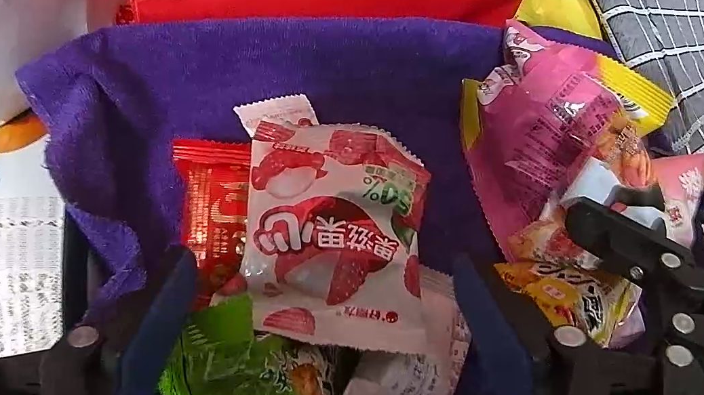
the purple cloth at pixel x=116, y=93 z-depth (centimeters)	16
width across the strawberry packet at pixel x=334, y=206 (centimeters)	5
